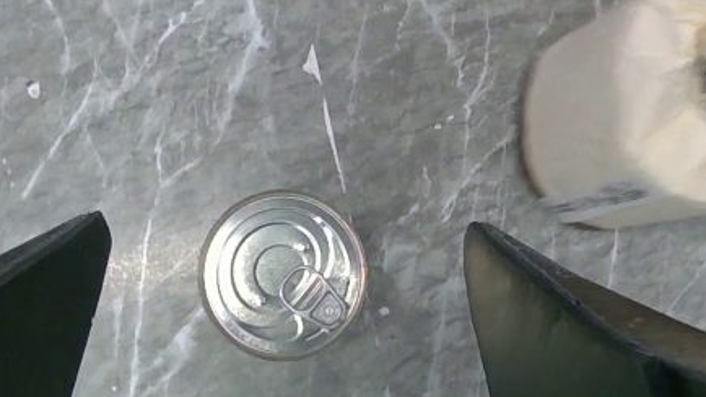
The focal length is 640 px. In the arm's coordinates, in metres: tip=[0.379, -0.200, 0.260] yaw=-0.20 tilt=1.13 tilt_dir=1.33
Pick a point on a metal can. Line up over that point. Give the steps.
Metal can: at (282, 274)
Going straight down, the gripper lands at: (268, 275)
Error right in the image ≈ 0.006 m
Error up in the image ≈ 0.000 m
Image right, in the arm's axes = (cos(yaw), sin(yaw)) = (cos(-0.20), sin(-0.20)) = (0.980, -0.199)
Image up, in the arm's axes = (-sin(yaw), cos(yaw)) = (0.199, 0.980)
Move = error right × image right + error up × image up = 0.006 × (0.980, -0.199) + 0.000 × (0.199, 0.980) = (0.006, -0.001) m
Target = tip + move = (0.379, -0.200) + (0.006, -0.001) = (0.385, -0.201) m
Distance to move = √(0.006² + (-0.001)²) = 0.006 m
Already lined up (within 0.02 m)? 0.006 < 0.02, so yes
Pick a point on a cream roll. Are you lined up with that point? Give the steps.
Cream roll: at (636, 130)
Going straight down, the gripper lands at: (268, 275)
Error right in the image ≈ 0.171 m
Error up in the image ≈ 0.068 m
Image right, in the arm's axes = (cos(yaw), sin(yaw)) = (cos(-0.20), sin(-0.20)) = (0.980, -0.199)
Image up, in the arm's axes = (-sin(yaw), cos(yaw)) = (0.199, 0.980)
Move = error right × image right + error up × image up = 0.171 × (0.980, -0.199) + 0.068 × (0.199, 0.980) = (0.181, 0.033) m
Target = tip + move = (0.379, -0.200) + (0.181, 0.033) = (0.560, -0.167) m
Distance to move = √(0.181² + 0.033²) = 0.184 m
Lined up (within 0.02 m)? 0.184 ≥ 0.02, so no
